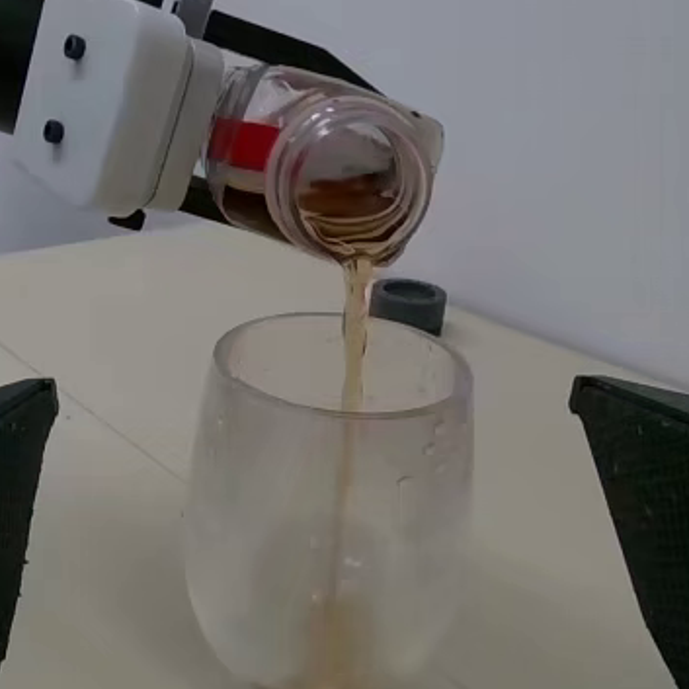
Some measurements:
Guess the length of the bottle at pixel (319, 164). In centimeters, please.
A ruler laid along the bottle at pixel (319, 164) would read about 5.5 centimeters.
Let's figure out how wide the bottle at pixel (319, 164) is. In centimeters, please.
In reality, the bottle at pixel (319, 164) is 3.9 centimeters wide.
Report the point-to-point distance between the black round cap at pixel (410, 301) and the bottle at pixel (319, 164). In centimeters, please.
Taking depth into account, the black round cap at pixel (410, 301) and the bottle at pixel (319, 164) are 48.1 centimeters apart.
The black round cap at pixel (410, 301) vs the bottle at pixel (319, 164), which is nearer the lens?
In the depth comparison of the black round cap at pixel (410, 301) and the bottle at pixel (319, 164), the closer one is the bottle.
